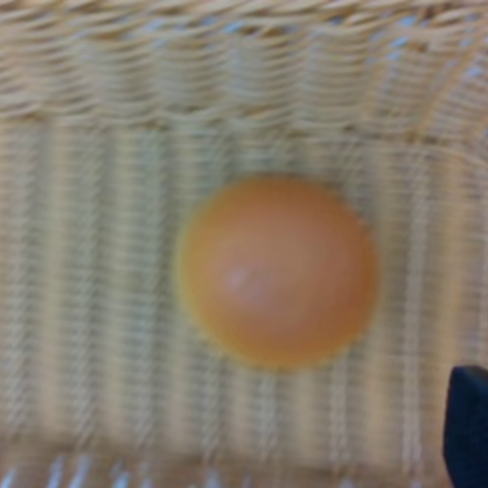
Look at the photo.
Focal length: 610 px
- Tell me the along-axis distance from the gripper's tips to the shallower orange-tan basket at pixel (49, 134). Answer in a sentence.
- The along-axis distance from the fingertips to the shallower orange-tan basket at pixel (49, 134) works out to 13.3 cm.
- Based on the hand-eye camera, up or down to aim at the shallower orange-tan basket at pixel (49, 134)? Answer in a sentence.
- In this camera frame, the fingers aim at the shallower orange-tan basket at pixel (49, 134) once they move up.
- From the wrist camera, does the shallower orange-tan basket at pixel (49, 134) show up left or right of the gripper? Answer in a sentence.
- Relative to the end effector, the shallower orange-tan basket at pixel (49, 134) falls on the left.
